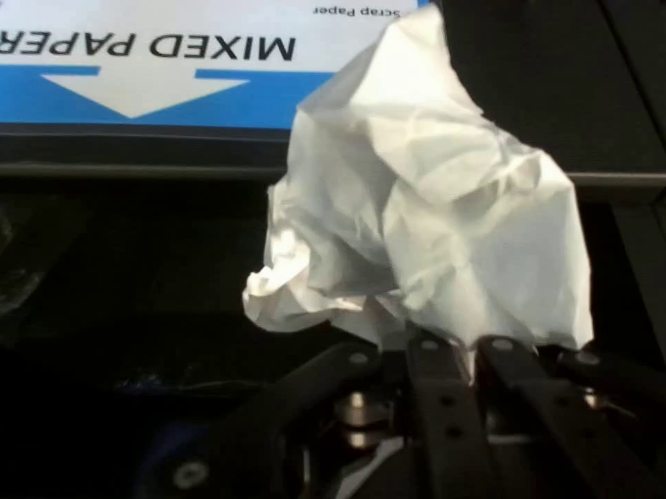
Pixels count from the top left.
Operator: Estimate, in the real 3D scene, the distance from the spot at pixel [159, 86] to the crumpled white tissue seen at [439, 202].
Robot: about 6.6 in
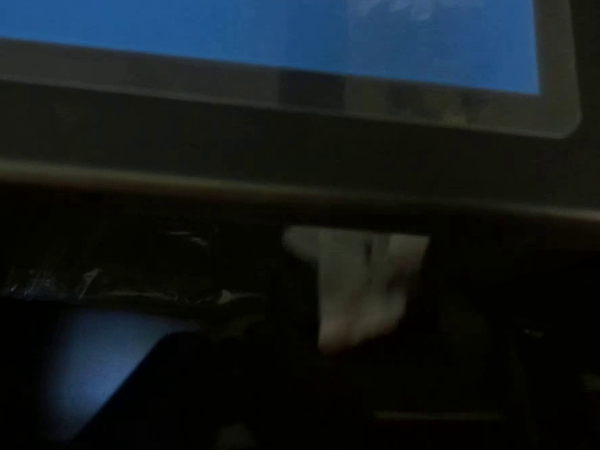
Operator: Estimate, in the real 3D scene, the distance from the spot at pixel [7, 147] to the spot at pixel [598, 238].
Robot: about 4.0 in
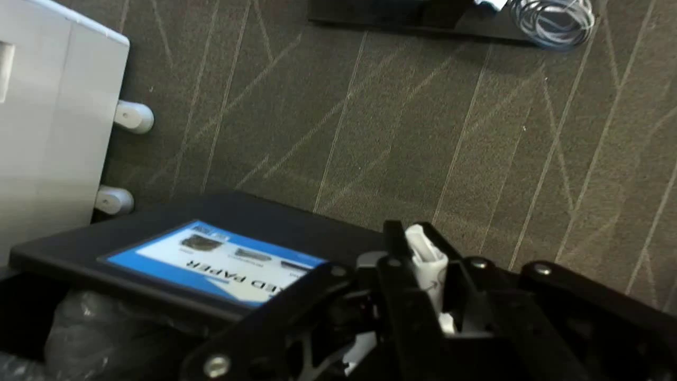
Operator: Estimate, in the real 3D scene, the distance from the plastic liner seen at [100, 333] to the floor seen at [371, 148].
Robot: about 28.4 in
